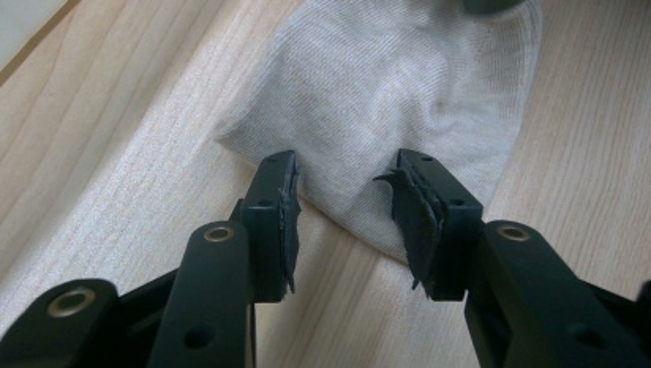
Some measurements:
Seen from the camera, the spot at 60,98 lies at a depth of 4 in.
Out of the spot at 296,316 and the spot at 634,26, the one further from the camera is the spot at 634,26.
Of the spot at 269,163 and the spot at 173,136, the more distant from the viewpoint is the spot at 173,136.
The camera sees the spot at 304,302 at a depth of 4 in.
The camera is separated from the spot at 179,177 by 4 in.
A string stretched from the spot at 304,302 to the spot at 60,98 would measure 4 in.
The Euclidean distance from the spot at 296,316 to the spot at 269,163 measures 2 in.
